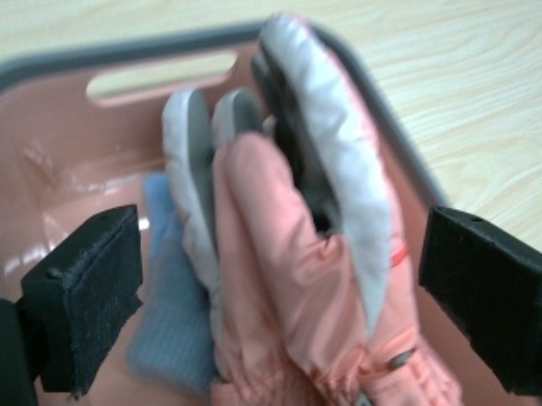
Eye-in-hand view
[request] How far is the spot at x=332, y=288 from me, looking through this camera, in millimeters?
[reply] Approx. 119 mm.
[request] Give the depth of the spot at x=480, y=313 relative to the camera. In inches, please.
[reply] Approx. 3 in.
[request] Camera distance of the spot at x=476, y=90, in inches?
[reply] Approx. 14 in.
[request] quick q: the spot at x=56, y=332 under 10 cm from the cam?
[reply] Yes.
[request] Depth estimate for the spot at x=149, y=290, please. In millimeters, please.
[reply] Approx. 206 mm.
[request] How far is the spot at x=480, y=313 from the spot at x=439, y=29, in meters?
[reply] Approx. 0.37 m.
